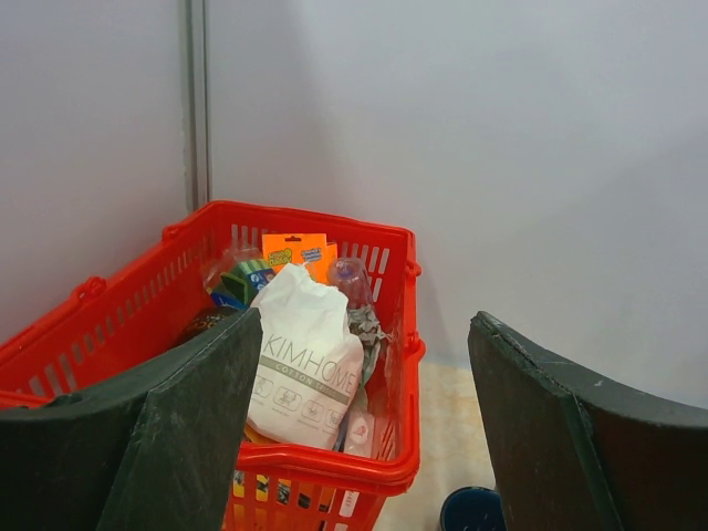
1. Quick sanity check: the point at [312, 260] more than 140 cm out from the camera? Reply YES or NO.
NO.
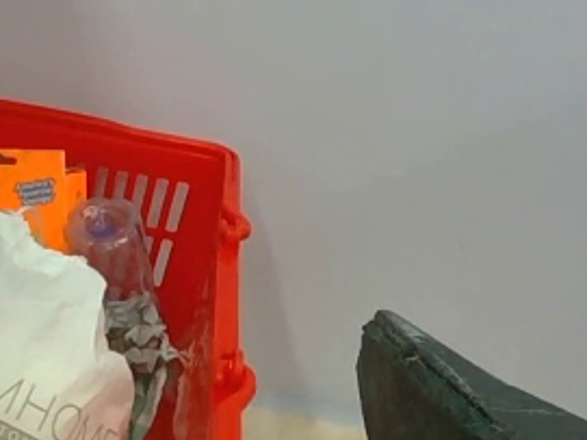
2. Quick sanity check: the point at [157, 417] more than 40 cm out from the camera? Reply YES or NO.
YES.
